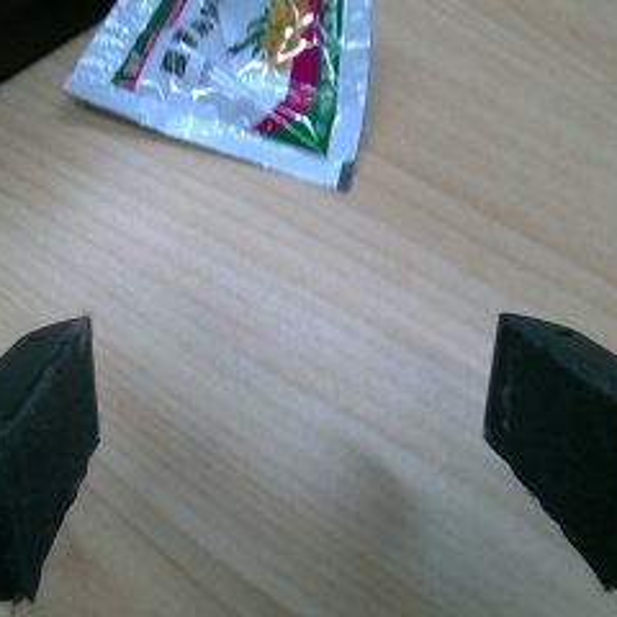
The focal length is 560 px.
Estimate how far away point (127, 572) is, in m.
0.11
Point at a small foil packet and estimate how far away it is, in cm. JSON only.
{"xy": [237, 73], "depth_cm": 16.4}
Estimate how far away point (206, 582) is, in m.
0.11
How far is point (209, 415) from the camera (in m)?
0.12
